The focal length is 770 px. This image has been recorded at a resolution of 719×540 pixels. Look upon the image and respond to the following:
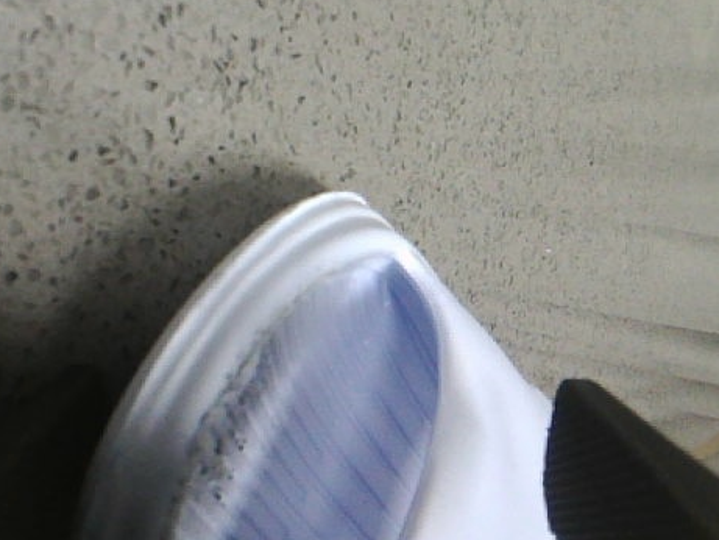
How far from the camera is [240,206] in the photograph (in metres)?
0.149

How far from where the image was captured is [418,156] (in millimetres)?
204

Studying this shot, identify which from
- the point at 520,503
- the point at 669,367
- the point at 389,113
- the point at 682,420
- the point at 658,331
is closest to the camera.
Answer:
the point at 520,503

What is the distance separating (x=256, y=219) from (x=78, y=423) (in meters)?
0.062

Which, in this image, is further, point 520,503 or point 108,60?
point 520,503

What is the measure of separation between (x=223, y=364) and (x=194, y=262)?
0.033m

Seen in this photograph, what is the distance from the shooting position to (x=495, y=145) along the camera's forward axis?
0.795ft

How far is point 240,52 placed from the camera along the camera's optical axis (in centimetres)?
14.3

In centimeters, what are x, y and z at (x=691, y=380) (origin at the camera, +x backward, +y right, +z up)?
(-56.3, 23.4, -7.6)

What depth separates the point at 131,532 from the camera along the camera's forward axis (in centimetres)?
10.5

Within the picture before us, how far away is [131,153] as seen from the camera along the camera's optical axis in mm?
125

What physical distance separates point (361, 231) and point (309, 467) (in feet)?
0.140

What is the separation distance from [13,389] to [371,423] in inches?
2.52

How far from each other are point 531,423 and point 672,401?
39.0 cm

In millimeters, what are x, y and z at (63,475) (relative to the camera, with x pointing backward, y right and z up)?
(-98, -37, -26)

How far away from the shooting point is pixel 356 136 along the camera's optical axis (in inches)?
7.03

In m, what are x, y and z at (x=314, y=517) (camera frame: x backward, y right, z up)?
(-0.138, -0.008, -0.043)

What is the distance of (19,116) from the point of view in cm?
10.8

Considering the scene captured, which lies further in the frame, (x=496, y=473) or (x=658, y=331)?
(x=658, y=331)

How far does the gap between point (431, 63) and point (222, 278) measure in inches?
4.42

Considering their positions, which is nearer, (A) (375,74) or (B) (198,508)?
(B) (198,508)

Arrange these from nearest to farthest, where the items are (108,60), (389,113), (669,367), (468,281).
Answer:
(108,60) → (389,113) → (468,281) → (669,367)

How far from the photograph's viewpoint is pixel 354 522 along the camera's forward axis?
143mm
